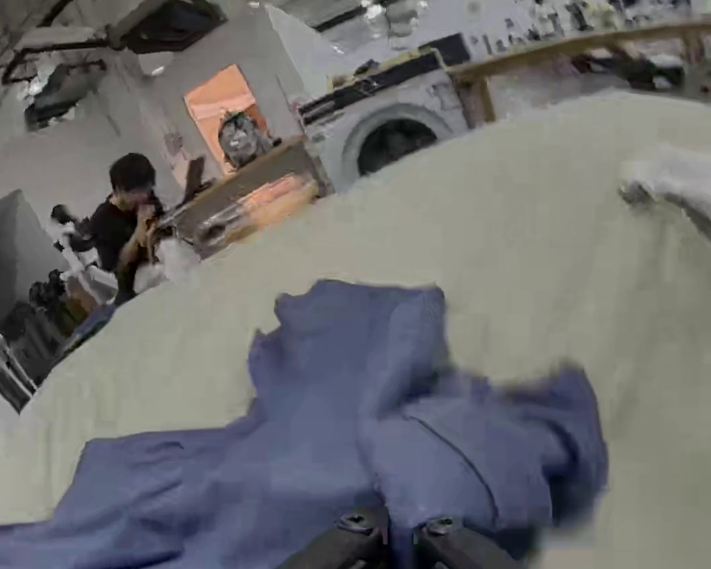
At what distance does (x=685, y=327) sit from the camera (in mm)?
186

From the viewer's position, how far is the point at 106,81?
5.10 m

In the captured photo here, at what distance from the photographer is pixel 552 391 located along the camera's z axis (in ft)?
0.65

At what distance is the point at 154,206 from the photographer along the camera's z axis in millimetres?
1817

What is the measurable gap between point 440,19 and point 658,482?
8.00m

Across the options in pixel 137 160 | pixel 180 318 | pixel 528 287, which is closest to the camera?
pixel 528 287

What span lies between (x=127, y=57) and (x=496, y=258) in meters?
7.58

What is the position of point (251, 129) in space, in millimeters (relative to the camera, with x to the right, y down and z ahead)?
(-503, -747, 1727)

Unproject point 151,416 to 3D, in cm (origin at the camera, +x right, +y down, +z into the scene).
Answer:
(-28.4, 17.1, 46.0)

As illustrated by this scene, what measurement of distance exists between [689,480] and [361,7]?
8.12m

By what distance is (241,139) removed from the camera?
1.72 meters

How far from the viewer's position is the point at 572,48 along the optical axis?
1.20m

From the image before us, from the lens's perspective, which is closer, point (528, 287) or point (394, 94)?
point (528, 287)

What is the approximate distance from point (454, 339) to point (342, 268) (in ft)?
0.84

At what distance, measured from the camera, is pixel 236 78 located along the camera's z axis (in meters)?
5.84

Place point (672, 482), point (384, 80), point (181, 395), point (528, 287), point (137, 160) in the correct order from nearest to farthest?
point (672, 482) < point (528, 287) < point (181, 395) < point (384, 80) < point (137, 160)

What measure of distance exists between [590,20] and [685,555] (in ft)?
23.88

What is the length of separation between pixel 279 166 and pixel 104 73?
236.96 inches

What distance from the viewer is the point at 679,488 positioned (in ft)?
0.40

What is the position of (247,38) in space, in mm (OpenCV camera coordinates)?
(-1860, -4117, 5486)

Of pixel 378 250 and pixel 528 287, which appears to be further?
pixel 378 250

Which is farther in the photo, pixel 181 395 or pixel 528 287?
pixel 181 395

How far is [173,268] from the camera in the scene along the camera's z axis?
182.3cm
